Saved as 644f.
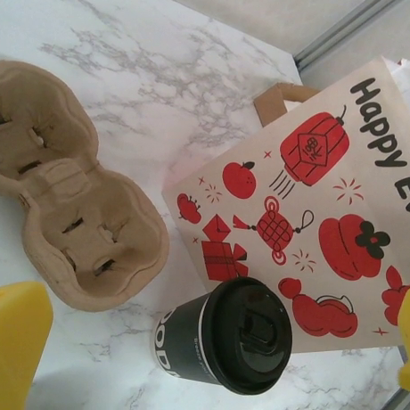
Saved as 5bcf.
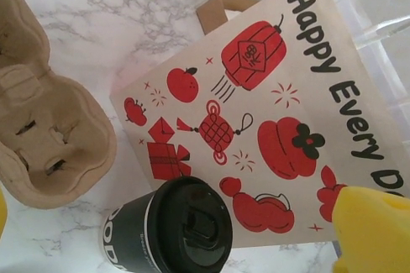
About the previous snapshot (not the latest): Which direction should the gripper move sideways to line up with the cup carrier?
left
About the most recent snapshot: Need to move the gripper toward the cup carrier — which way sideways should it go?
left
